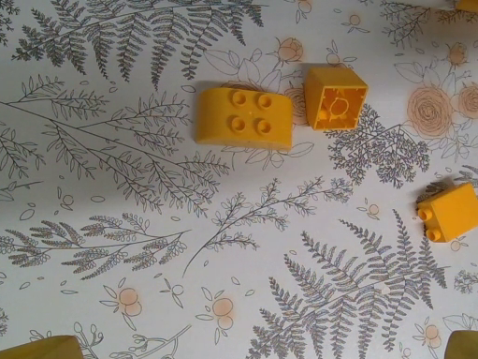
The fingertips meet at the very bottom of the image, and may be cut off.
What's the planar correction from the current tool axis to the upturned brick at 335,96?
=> Right: 48 millimetres and up: 39 millimetres
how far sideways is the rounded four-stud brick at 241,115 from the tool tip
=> Left: 11 millimetres
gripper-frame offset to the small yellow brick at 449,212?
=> Right: 134 millimetres, down: 38 millimetres and forward: 163 millimetres
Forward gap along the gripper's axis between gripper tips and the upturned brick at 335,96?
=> 176 millimetres
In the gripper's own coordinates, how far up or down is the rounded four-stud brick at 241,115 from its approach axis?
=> Up: 30 millimetres
